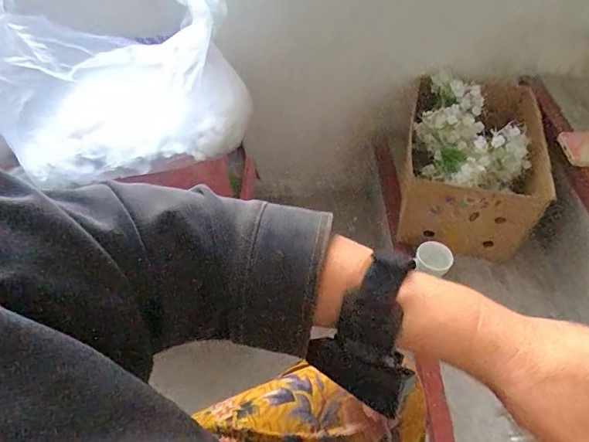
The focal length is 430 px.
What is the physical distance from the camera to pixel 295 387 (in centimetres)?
39.8

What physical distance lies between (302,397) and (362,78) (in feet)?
2.394

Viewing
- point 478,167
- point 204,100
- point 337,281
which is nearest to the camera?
point 337,281

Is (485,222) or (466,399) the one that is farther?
(485,222)

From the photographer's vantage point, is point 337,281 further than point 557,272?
No

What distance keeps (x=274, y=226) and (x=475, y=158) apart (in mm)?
551

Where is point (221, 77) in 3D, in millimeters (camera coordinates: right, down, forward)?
(-102, -199, 604)

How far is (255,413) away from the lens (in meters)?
0.392

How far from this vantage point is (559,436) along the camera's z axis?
21.2 centimetres

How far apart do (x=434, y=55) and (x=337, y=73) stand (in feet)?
0.671

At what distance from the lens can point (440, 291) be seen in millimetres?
253

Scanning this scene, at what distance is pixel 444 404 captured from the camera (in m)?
0.605

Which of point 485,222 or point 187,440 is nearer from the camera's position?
point 187,440

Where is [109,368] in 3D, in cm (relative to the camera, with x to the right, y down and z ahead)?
(-9.0, 7.2, 21.1)

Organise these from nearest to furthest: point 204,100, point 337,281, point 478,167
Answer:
1. point 337,281
2. point 204,100
3. point 478,167

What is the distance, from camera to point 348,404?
1.199 ft

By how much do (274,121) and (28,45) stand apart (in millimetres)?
485

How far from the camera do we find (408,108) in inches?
38.54

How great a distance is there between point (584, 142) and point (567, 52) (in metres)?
0.256

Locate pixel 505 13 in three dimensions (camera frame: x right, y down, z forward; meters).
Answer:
(0.403, -0.397, 0.830)

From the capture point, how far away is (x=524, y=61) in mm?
882

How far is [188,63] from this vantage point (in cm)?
59.0

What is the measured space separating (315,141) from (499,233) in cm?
46.2
